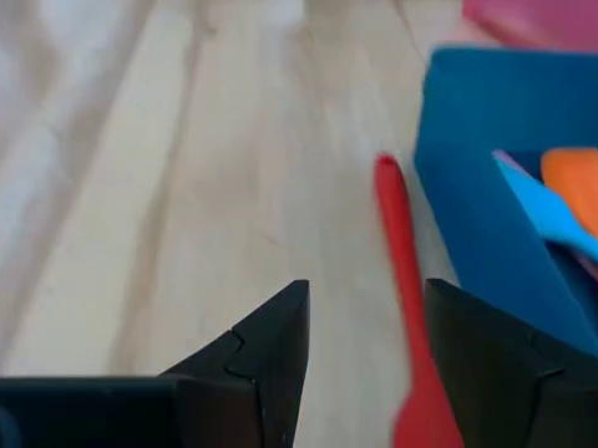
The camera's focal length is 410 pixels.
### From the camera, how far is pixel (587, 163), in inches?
9.2 inches

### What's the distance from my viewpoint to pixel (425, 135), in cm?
23.0 centimetres

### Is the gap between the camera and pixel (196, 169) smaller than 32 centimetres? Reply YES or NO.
YES

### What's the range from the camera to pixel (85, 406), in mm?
37 millimetres

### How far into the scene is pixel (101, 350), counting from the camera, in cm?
16.8 centimetres

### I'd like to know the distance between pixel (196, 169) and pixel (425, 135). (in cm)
13.5 centimetres

